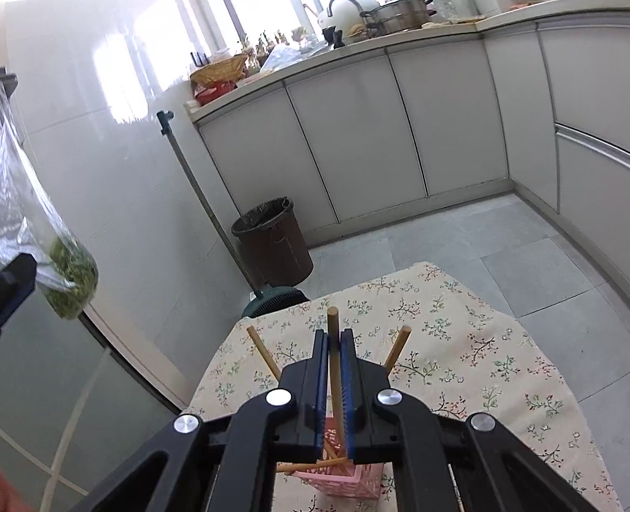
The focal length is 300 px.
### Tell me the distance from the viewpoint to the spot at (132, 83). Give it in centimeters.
The spot at (132, 83) sits 73.9 cm from the camera.

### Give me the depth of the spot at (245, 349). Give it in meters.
The spot at (245, 349) has a depth from the camera of 0.560 m.

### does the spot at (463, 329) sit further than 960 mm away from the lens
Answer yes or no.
no

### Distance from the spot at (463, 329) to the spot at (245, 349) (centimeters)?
Straight-line distance, the spot at (245, 349) to the spot at (463, 329): 40.4 cm.

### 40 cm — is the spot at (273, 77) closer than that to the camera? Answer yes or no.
no

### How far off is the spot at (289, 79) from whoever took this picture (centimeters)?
From the viewpoint of this photo, the spot at (289, 79) is 99.2 cm away.

